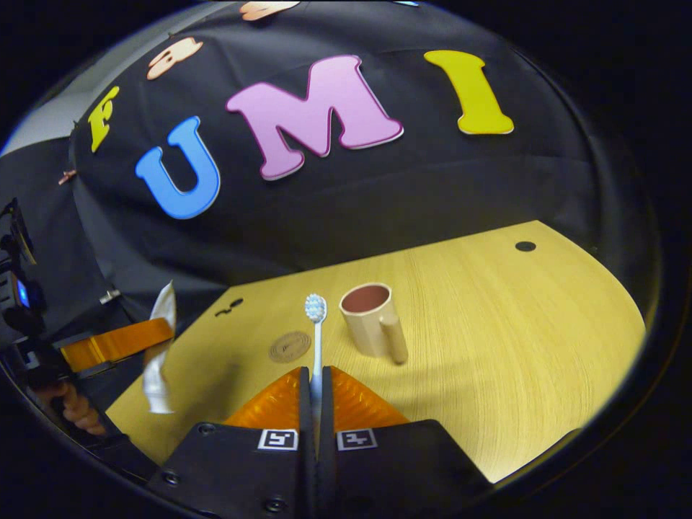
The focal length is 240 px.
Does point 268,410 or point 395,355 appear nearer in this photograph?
point 268,410

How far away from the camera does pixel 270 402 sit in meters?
0.084

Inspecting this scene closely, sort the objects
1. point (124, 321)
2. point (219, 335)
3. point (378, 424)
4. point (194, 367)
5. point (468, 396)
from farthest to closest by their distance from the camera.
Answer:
point (124, 321) → point (219, 335) → point (194, 367) → point (468, 396) → point (378, 424)

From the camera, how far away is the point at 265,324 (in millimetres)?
509

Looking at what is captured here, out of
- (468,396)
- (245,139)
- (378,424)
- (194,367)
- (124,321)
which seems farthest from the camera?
(124,321)

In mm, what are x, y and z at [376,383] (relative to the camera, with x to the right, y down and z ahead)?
(46, 183, 263)

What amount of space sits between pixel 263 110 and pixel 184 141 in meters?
0.254

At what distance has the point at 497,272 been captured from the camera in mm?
390

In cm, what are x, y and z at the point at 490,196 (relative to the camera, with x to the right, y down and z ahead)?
(38.3, -18.5, 49.7)

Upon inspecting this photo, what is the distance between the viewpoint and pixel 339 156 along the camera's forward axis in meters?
0.486

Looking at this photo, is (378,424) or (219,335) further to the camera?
(219,335)

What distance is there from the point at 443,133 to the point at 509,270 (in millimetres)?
362

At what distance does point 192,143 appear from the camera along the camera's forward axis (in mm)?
451

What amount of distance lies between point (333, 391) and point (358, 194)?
51.4cm

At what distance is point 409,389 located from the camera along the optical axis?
0.777 feet

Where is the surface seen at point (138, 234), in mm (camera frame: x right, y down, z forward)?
(-818, -125, 641)

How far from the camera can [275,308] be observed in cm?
57.2

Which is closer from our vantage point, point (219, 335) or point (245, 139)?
point (245, 139)

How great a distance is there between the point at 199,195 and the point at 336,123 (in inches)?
17.28

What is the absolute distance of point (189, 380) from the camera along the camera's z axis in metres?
0.341

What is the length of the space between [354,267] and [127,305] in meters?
1.044

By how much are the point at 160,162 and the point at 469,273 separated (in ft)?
2.894

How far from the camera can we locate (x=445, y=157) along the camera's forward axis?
461 mm
